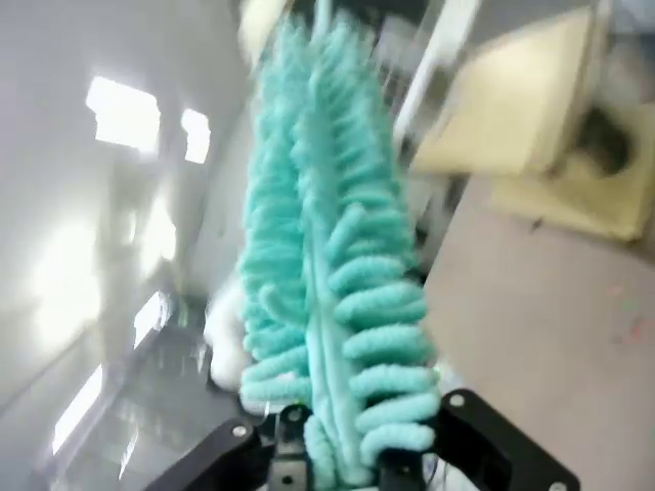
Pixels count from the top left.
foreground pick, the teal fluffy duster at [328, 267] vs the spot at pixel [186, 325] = teal fluffy duster at [328, 267]
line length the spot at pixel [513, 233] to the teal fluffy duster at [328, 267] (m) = 0.83
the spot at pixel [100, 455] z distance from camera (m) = 2.40
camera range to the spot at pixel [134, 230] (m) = 3.05
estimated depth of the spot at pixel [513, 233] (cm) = 82
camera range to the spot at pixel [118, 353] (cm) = 338
